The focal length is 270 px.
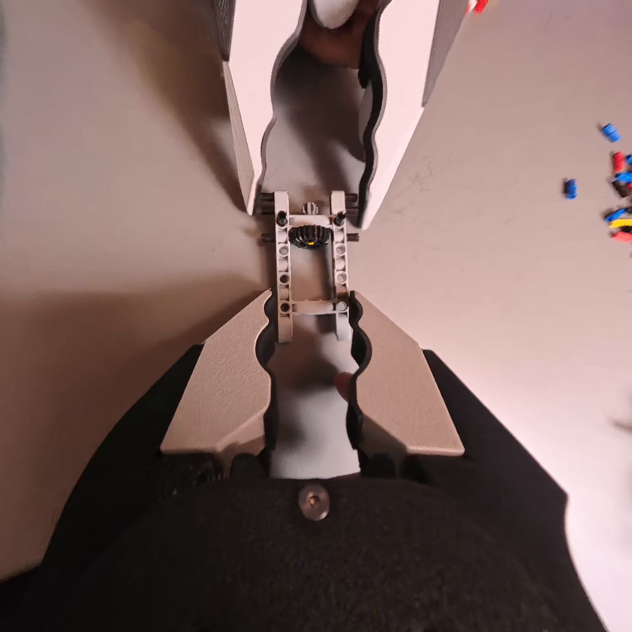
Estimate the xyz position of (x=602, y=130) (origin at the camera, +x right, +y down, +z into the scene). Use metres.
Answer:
(0.236, -0.153, 0.219)

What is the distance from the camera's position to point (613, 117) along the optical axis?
22.4cm

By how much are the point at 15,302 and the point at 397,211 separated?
0.722ft

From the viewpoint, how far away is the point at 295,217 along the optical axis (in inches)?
5.93

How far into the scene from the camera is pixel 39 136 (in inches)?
5.80

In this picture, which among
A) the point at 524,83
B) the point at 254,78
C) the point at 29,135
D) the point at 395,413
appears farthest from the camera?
the point at 524,83

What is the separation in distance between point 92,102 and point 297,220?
13.9 cm

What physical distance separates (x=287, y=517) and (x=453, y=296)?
0.548 feet

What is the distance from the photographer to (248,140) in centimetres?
12.7

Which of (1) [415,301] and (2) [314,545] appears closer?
(2) [314,545]

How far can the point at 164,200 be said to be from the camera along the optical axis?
154 mm

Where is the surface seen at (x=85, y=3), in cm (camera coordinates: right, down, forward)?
(-14.1, -19.2, 16.3)

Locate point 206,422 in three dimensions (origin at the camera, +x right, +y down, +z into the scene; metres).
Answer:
(-0.028, 0.027, 0.068)

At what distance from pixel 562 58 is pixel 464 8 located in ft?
0.668

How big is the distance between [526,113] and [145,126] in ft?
0.905

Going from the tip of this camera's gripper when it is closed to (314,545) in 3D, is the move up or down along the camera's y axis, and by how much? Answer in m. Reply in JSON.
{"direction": "down", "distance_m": 0.053}

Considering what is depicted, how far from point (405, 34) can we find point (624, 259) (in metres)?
0.232

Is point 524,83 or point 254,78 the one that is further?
point 524,83

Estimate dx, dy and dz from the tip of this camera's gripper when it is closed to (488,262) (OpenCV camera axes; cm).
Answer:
(11.9, -2.3, 3.1)

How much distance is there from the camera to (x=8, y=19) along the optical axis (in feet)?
0.505

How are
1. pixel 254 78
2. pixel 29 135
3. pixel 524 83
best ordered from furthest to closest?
pixel 524 83 → pixel 29 135 → pixel 254 78

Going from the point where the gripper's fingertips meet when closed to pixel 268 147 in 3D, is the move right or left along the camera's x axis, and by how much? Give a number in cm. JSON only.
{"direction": "left", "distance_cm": 3.1}

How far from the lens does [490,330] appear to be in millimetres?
176

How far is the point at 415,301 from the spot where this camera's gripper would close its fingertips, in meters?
0.067

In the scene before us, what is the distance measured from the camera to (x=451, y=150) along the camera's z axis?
19.2 cm

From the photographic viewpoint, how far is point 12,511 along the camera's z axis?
0.395 feet

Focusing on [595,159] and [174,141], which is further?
[595,159]
